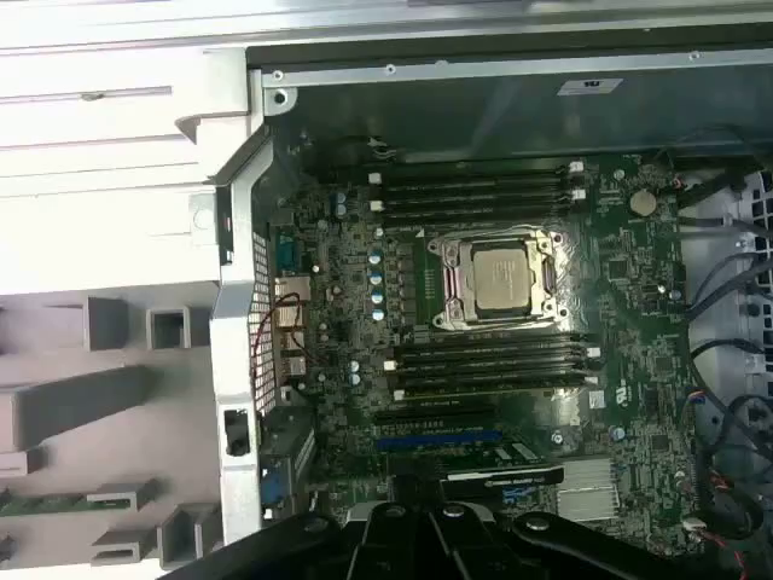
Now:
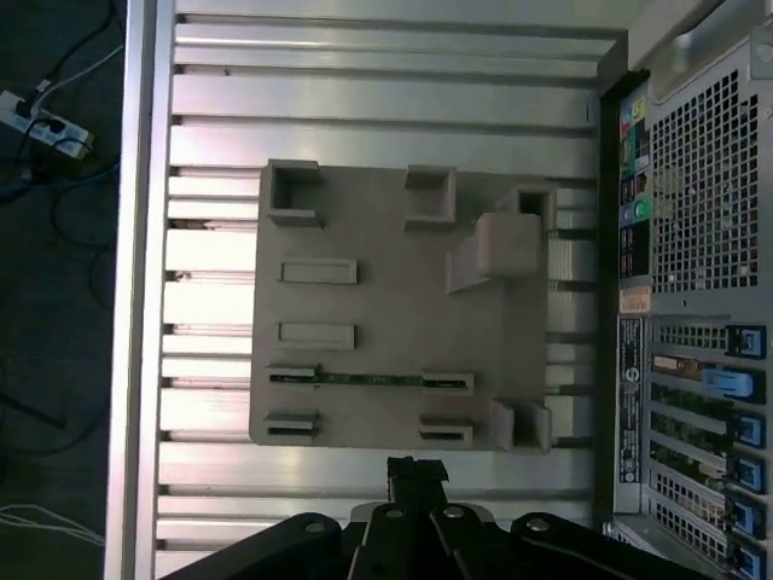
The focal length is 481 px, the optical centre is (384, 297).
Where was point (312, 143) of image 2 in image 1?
out of view
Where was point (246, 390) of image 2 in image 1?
out of view
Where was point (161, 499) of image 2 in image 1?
out of view
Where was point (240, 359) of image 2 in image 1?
out of view
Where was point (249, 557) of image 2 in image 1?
on the gripper
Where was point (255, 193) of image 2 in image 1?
out of view
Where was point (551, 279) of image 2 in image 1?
hidden
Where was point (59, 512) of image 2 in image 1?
out of view
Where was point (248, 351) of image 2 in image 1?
out of view
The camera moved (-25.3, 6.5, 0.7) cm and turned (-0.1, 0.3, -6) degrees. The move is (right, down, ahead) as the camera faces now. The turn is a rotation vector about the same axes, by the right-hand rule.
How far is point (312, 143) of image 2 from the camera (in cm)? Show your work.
In image 1: out of view, so can't triangulate
Depth ≈ 36.2 cm
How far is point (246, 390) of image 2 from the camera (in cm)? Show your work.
In image 1: out of view, so can't triangulate
Depth ≈ 35.6 cm
